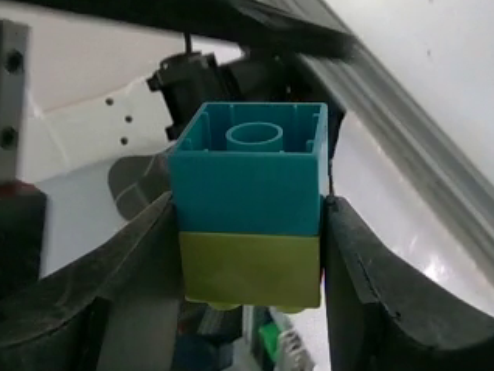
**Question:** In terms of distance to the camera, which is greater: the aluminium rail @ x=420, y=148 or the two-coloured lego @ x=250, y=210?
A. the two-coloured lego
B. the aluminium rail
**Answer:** B

